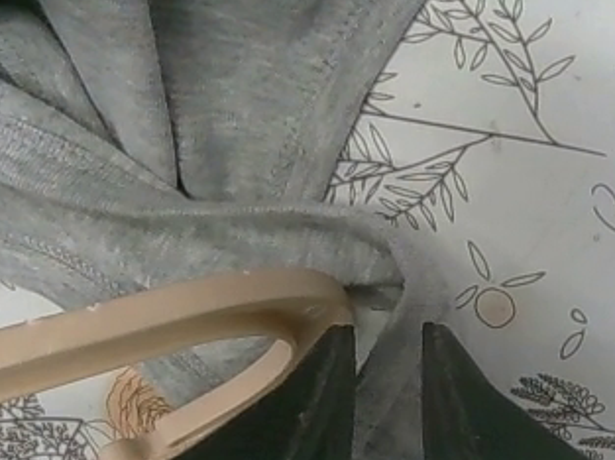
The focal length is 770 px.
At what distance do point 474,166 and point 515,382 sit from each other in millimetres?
50

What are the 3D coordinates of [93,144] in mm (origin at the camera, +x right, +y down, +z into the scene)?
(-47, -19, 179)

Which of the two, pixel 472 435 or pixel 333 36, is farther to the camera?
pixel 333 36

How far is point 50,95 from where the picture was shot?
0.184m

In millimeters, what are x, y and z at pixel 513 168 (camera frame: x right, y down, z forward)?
(45, -13, 164)

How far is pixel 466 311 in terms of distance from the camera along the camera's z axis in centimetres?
17.4

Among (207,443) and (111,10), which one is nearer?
(207,443)

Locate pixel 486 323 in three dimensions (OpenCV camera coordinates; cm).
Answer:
(4.1, 2.1, 17.3)

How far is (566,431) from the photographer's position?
0.556 ft

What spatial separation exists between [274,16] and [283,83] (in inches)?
0.62

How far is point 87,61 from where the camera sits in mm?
166

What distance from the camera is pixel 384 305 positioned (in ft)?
0.592

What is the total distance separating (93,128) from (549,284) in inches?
4.32

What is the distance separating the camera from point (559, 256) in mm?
163

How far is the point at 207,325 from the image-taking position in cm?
14.2

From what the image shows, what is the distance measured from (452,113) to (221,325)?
0.224 ft

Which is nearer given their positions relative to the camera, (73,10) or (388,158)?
(73,10)

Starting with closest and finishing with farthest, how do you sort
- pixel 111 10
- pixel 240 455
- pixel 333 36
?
pixel 240 455
pixel 111 10
pixel 333 36

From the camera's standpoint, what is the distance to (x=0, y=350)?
0.130 m

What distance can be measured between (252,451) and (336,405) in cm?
2.5

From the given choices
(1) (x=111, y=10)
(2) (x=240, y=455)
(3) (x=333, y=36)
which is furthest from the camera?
(3) (x=333, y=36)

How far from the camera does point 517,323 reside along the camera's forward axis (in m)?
0.170

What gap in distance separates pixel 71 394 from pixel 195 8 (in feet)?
0.394
